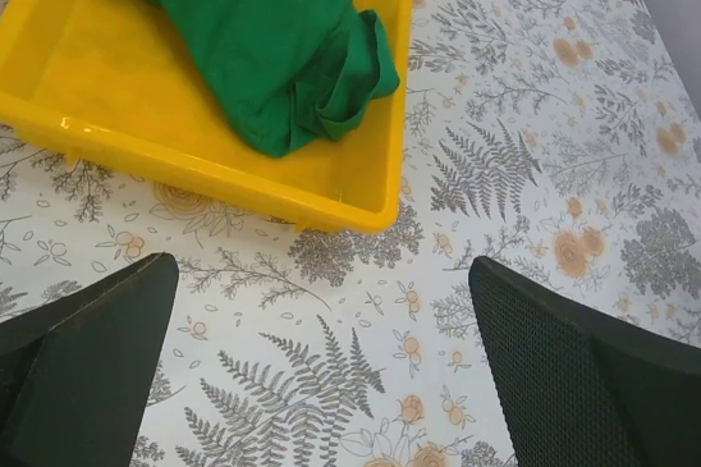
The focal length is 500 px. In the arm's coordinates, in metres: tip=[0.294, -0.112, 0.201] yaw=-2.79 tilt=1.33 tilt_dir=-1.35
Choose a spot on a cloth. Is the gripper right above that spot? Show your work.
Cloth: at (292, 62)
Where the gripper would land: (184, 348)
Gap right in the picture ~ 0.047 m
Gap up in the picture ~ 0.203 m
Picture right, in the arm's axes = (cos(yaw), sin(yaw)) = (cos(-2.79), sin(-2.79)) = (-0.939, -0.344)
Picture up, in the arm's axes = (-sin(yaw), cos(yaw)) = (0.344, -0.939)
Move = gap right * picture right + gap up * picture up = 0.047 * (-0.939, -0.344) + 0.203 * (0.344, -0.939) = (0.026, -0.207) m
Goal = tip + move = (0.294, -0.112) + (0.026, -0.207) = (0.320, -0.319) m
Length of the move = sqrt(0.026**2 + (-0.207)**2) = 0.209 m
Lined up (within 0.02 m)? 0.209 >= 0.02, so no
